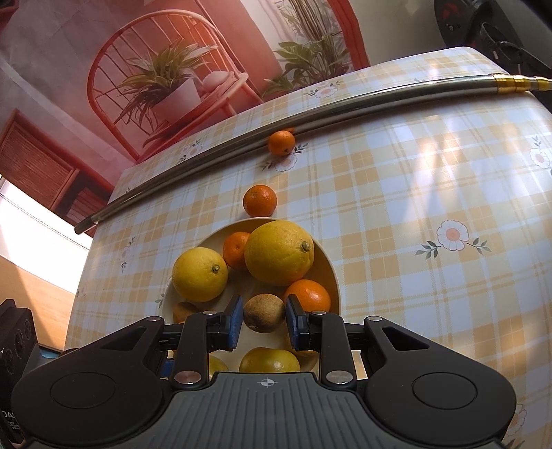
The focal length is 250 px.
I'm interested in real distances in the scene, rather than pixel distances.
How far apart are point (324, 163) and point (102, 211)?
1.665ft

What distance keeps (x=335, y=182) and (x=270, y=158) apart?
111 millimetres

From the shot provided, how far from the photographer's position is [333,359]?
0.216 ft

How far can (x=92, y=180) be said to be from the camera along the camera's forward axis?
0.632 m

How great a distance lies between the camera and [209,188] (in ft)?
1.225

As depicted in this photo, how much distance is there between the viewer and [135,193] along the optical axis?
45.8 cm

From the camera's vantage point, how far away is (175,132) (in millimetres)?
681

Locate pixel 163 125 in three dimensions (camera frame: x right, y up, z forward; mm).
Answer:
(-289, 337, 650)

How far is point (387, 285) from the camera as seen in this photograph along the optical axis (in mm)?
192

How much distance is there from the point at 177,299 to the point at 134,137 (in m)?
0.580

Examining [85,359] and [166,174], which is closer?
[85,359]

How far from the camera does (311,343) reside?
3.81 inches

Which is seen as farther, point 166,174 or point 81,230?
point 81,230

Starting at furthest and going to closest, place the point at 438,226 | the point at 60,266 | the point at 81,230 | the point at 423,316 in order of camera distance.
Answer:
the point at 60,266
the point at 81,230
the point at 438,226
the point at 423,316

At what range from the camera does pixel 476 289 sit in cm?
14.9

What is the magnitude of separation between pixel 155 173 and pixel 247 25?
513mm

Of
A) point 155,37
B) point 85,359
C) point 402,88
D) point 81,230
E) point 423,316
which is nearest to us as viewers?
point 85,359

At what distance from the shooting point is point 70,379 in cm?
4.4

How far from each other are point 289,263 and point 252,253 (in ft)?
0.115

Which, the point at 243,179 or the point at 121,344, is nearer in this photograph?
the point at 121,344

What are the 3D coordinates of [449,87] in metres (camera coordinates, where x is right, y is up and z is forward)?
(0.234, 0.195, 0.217)

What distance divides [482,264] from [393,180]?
0.122 metres

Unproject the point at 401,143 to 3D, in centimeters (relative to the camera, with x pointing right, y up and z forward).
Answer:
(15.4, 11.1, 24.5)
